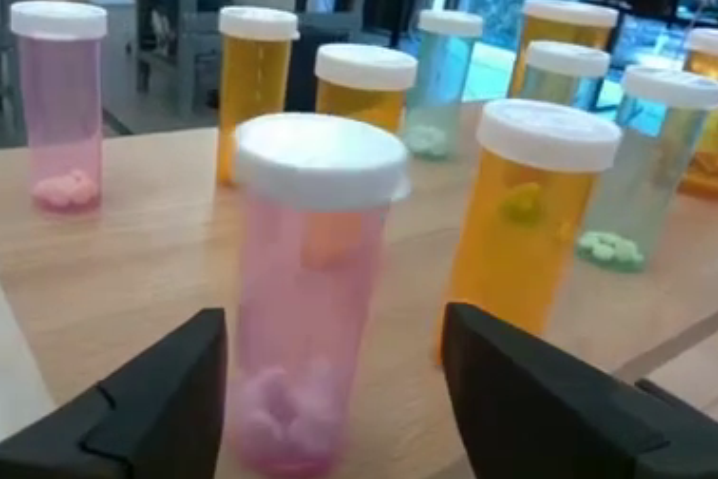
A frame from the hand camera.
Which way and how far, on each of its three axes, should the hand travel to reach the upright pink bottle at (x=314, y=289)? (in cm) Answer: 0.4 cm left, 1.0 cm up and 0.2 cm back, relative to the hand.
